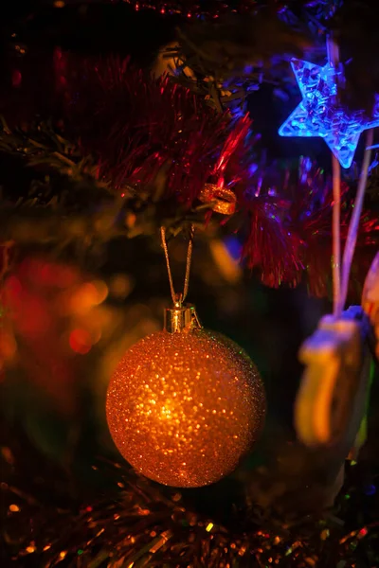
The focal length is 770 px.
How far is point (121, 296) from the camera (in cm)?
35.4
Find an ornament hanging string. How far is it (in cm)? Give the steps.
Pixel: (183, 294)
Endpoints: (164, 227), (180, 306)
Size in the image = √((180 - 164)² + (306 - 227)²) = 81 px
Actual size ≈ 3.1 cm
Distance from the camera = focal length · actual size / size in the image = 770 · 3.1 / 81 = 29.5 cm
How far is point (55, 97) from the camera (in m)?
0.274
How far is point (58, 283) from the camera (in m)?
0.349
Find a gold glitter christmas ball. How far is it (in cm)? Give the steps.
Pixel: (186, 406)
Endpoints: (135, 467), (237, 346)
Size in the image = √((237 - 135)² + (467 - 346)²) = 158 px
Actual size ≈ 5.8 cm
Distance from the camera = focal length · actual size / size in the image = 770 · 5.8 / 158 = 28.3 cm
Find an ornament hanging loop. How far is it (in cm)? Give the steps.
Pixel: (179, 308)
Endpoints: (164, 227), (182, 330)
Size in the image = √((182 - 164)² + (330 - 227)²) = 105 px
Actual size ≈ 4.0 cm
Distance from the camera = focal length · actual size / size in the image = 770 · 4.0 / 105 = 29.3 cm
